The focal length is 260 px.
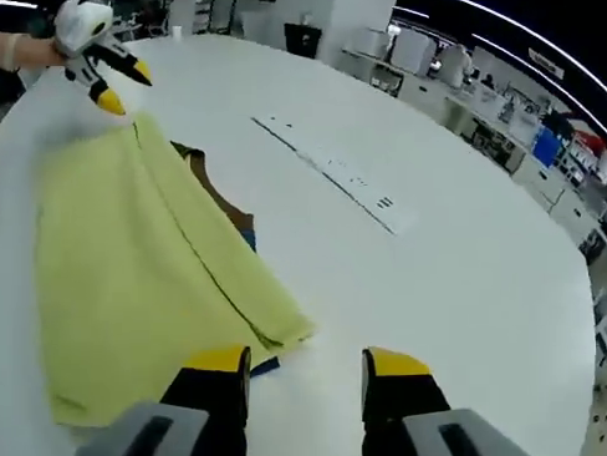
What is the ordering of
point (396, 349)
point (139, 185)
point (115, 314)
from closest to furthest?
point (115, 314), point (396, 349), point (139, 185)

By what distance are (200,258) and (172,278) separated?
28 millimetres

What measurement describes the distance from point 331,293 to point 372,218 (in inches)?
4.49

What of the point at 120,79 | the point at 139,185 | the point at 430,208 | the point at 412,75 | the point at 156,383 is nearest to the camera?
the point at 156,383

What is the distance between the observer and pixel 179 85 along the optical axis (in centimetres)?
47.2

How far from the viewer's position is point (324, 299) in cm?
19.7

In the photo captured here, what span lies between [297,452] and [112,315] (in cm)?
14.5

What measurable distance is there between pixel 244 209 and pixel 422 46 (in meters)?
2.289

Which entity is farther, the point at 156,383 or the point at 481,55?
the point at 481,55

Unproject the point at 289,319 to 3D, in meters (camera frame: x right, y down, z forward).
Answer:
(-0.009, 0.060, 0.166)

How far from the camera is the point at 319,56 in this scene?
90.41 inches

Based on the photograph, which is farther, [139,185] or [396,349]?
[139,185]

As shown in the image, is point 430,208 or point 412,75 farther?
point 412,75

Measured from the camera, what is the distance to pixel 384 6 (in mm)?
2182

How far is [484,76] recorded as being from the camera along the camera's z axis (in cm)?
429.1

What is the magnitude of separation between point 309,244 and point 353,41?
8.771 feet

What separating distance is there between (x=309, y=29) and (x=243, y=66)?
6.614 feet

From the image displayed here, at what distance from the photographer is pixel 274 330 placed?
0.158 m

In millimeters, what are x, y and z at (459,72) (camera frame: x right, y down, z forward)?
(2238, -2212, 2796)

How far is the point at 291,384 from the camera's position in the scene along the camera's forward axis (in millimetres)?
146

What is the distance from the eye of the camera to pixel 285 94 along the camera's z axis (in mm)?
530

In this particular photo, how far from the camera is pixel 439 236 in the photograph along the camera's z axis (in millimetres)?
291

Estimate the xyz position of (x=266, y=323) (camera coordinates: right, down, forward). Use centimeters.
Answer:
(-2.4, 6.2, 16.1)
